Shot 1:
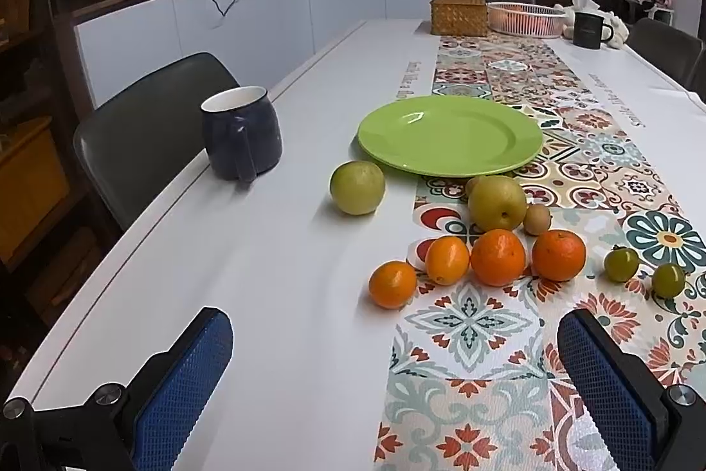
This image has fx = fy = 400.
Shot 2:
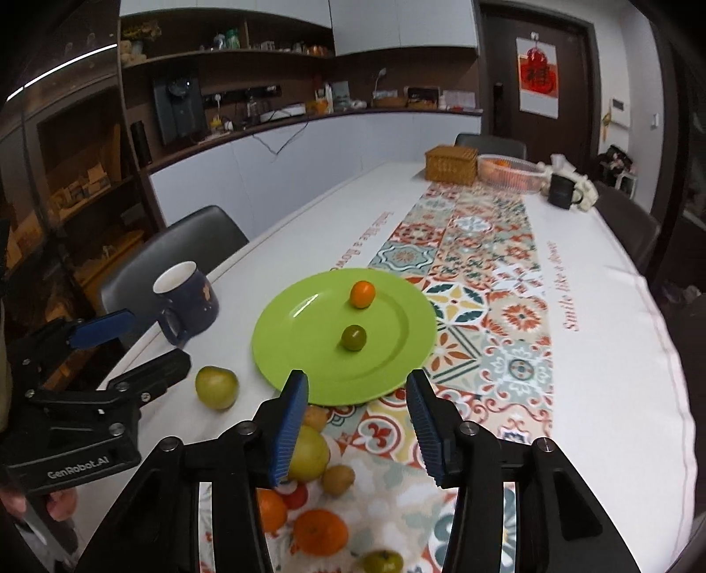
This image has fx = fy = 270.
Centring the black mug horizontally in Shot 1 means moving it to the right.
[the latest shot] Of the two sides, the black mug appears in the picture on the left.
